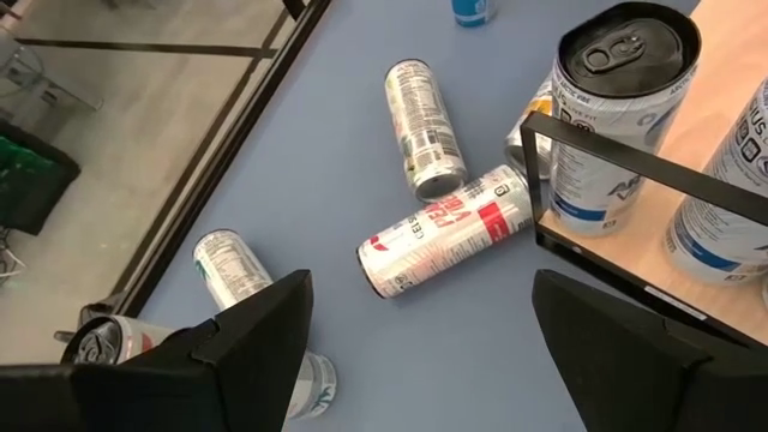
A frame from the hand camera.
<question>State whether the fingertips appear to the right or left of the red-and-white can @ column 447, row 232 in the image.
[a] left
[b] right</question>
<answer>a</answer>
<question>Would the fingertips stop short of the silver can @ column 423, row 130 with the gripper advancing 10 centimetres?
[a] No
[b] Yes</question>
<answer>b</answer>
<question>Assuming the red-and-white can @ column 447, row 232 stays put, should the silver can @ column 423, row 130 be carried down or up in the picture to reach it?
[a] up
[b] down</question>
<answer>b</answer>
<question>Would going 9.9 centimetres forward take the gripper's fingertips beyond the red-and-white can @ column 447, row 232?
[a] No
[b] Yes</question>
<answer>a</answer>
